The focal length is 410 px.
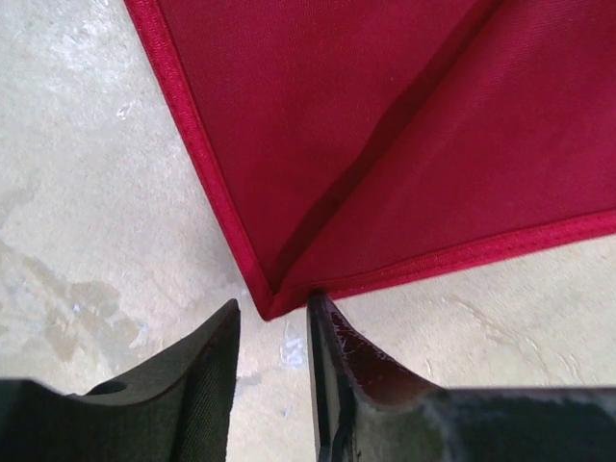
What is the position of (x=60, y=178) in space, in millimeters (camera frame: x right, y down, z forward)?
(-80, -17, 132)

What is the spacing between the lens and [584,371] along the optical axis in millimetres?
199

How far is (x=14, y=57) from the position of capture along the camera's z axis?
0.113 metres

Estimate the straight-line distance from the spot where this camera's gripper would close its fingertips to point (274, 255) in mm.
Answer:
18

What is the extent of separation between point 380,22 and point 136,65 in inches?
2.75

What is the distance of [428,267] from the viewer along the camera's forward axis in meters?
0.154

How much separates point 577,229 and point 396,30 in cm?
9.9

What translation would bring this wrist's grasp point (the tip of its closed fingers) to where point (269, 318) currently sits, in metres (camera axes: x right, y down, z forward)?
(-0.005, 0.007, 0.011)

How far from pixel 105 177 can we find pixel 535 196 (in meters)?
0.145

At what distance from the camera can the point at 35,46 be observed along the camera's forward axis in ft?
0.366

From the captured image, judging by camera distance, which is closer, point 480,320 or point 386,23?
point 386,23

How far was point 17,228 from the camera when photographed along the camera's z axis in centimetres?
13.9

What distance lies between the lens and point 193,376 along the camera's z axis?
0.081 meters

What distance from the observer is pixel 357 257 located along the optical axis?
0.149 metres

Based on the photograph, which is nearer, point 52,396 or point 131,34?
point 52,396

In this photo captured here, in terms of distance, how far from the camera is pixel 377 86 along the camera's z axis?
0.124m

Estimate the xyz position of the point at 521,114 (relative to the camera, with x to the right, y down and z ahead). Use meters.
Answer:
(0.066, -0.036, 0.129)

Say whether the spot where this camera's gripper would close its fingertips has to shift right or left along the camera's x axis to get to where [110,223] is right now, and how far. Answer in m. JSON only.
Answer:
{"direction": "left", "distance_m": 0.058}

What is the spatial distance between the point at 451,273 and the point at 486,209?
0.102 ft

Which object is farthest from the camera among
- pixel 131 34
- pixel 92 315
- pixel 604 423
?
pixel 92 315

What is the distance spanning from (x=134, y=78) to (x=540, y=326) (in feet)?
0.610

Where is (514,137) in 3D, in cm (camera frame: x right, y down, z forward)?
(6.6, -3.0, 13.3)

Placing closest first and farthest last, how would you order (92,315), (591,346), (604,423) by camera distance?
1. (604,423)
2. (92,315)
3. (591,346)

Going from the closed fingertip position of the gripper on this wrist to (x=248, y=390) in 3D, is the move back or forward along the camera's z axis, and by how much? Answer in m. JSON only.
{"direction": "forward", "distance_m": 0.043}

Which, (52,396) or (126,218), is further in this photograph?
(126,218)

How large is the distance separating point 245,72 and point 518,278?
0.427ft

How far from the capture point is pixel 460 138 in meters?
0.131
